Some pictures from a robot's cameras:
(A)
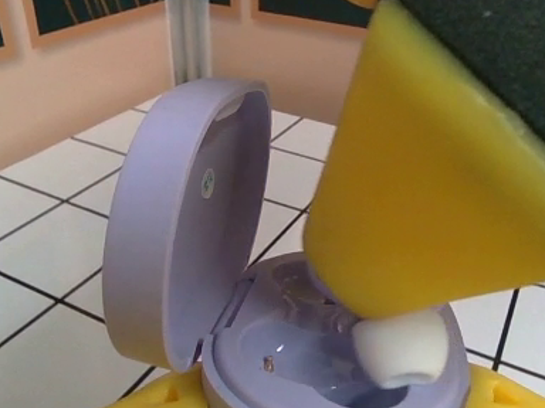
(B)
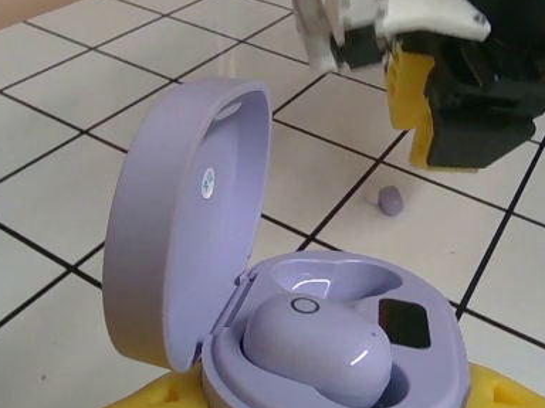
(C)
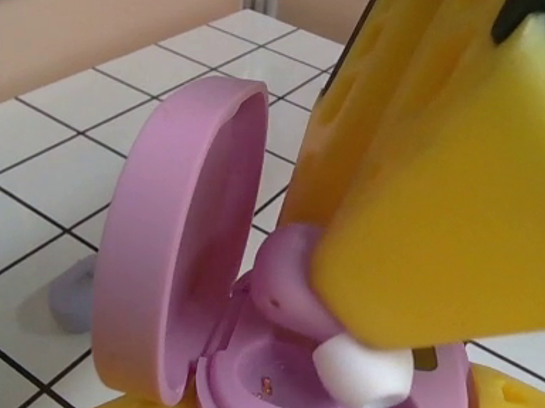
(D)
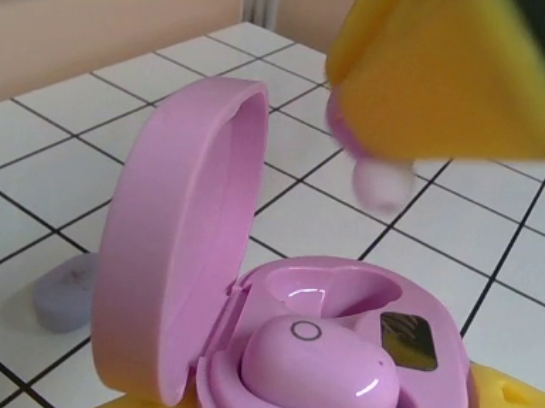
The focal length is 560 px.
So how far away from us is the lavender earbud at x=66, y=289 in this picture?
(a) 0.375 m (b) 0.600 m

(a)

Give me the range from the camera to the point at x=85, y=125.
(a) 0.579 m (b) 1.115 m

(a)

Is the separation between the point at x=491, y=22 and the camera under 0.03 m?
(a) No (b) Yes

(a)

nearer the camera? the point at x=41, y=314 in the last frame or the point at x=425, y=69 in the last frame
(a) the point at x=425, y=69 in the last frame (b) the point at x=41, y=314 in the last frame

(a)

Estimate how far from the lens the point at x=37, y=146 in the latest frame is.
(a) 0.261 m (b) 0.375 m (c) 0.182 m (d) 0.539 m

(d)

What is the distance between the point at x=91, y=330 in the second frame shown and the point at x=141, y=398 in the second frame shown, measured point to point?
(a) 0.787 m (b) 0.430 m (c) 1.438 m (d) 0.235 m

(d)

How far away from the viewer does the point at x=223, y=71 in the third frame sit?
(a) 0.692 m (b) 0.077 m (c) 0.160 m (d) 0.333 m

(a)

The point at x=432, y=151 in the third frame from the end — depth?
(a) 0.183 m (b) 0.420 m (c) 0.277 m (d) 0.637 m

(c)

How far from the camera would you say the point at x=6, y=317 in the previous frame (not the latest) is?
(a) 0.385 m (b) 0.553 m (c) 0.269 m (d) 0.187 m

(a)

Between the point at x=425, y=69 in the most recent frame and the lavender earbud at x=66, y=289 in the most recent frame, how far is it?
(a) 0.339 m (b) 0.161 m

(a)

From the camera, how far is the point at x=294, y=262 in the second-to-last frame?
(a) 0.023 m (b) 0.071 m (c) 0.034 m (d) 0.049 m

(b)

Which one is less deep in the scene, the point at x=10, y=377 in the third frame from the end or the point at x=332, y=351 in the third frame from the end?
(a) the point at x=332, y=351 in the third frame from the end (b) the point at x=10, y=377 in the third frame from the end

(a)

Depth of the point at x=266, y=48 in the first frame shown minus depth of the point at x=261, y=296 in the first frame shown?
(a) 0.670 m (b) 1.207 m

(a)

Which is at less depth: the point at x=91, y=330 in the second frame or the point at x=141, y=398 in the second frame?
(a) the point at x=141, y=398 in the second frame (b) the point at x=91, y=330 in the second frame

(a)

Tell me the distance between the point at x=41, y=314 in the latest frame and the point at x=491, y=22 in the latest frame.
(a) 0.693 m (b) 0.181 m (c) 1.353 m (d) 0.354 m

(d)

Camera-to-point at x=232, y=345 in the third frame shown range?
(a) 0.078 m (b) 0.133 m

(a)

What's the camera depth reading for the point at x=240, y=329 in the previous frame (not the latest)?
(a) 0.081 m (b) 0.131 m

(a)

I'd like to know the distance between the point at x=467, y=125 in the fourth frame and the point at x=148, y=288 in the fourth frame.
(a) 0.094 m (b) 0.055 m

(b)

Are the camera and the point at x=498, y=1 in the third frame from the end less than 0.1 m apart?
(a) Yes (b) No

(b)

